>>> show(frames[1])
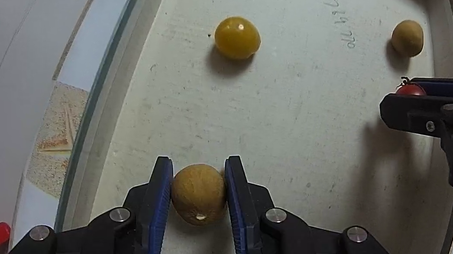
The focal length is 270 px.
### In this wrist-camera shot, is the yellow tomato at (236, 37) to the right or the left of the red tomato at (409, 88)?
Left.

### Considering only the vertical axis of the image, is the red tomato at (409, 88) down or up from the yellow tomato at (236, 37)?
Down.

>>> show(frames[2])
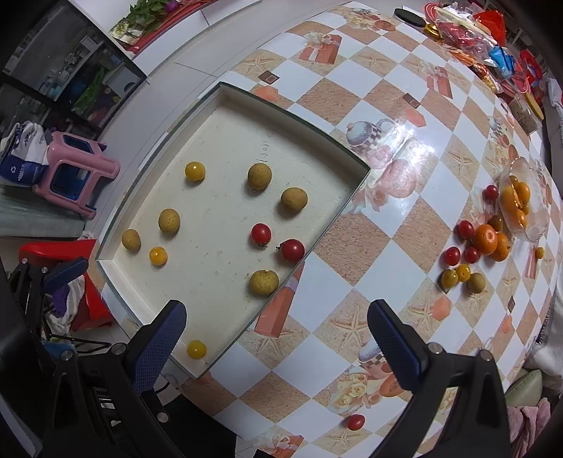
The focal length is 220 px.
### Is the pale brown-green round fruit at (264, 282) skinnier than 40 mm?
Yes.

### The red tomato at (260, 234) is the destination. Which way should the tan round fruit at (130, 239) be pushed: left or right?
Right.

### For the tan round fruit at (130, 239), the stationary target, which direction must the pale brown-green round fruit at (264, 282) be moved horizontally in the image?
Left.

